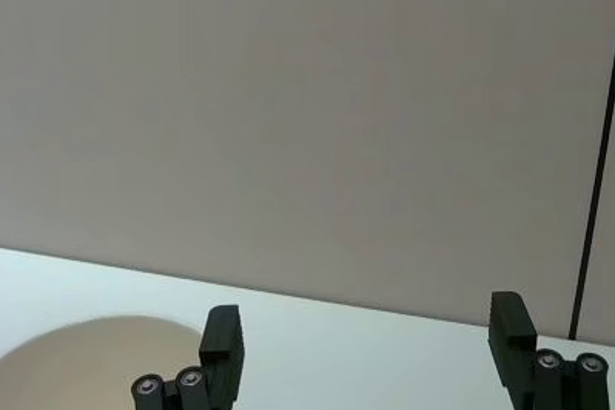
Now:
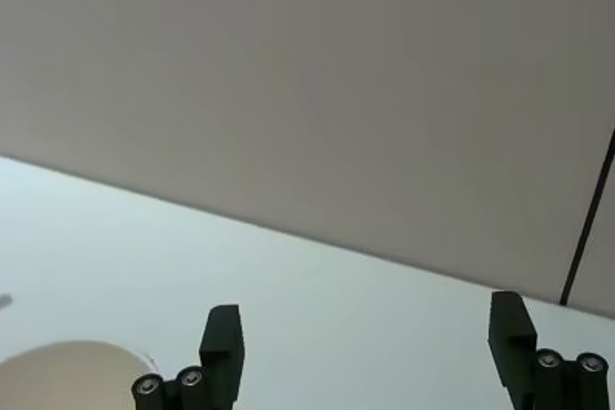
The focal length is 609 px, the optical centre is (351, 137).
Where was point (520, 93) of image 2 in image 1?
[514, 113]
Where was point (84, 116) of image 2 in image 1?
[84, 184]
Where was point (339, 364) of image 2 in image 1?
[357, 406]
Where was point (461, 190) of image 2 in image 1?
[464, 221]
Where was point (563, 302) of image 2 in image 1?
[571, 338]
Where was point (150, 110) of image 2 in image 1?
[155, 170]
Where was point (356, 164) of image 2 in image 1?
[362, 205]
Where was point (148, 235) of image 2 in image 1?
[144, 302]
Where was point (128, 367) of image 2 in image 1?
[171, 341]
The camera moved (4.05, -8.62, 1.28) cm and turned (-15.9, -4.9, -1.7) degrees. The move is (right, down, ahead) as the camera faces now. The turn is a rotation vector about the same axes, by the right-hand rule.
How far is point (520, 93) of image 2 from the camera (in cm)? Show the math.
Match in image 1: (514, 113)
Lens distortion: small
Without the rotation = (514, 113) rotated by (15.9, 4.9, 1.7) degrees = (585, -60)
Shift in y = -60 - 93 = -153 px
Pixels from centre = -60 - 137 = -197 px
Depth = (focal length * move down - pixels from centre * move ahead) / shift = (609 * (-8.62) - (-197) * 1.28) / (-153) = (-5249.58 - (-252.16)) / (-153) = -4997.42 / (-153) = 32.7 cm
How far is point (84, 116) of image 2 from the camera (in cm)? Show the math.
Match in image 1: (84, 184)
Lens distortion: small
Without the rotation = (84, 184) rotated by (15.9, 4.9, 1.7) degrees = (141, 7)
Shift in y = 7 - 116 = -109 px
Pixels from centre = 7 - 137 = -130 px
Depth = (focal length * move down - pixels from centre * move ahead) / shift = (609 * (-8.62) - (-130) * 1.28) / (-109) = (-5249.58 - (-166.4)) / (-109) = -5083.18 / (-109) = 46.6 cm
